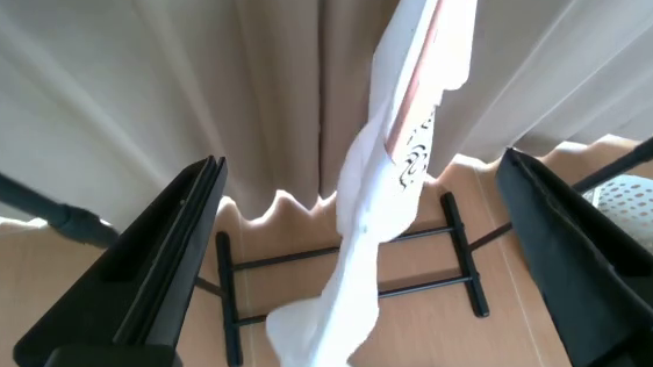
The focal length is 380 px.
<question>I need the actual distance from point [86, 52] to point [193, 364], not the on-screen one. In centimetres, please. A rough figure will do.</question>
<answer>~91 centimetres.</answer>
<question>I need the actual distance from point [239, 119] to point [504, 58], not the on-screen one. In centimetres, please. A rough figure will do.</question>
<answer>~56 centimetres.</answer>
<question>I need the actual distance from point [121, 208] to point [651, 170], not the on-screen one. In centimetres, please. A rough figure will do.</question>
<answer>~183 centimetres.</answer>
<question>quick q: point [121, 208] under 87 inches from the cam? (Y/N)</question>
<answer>Y.</answer>
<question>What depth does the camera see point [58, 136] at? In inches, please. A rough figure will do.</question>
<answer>~29 inches.</answer>
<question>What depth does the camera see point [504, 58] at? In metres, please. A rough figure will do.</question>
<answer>~0.77 metres.</answer>
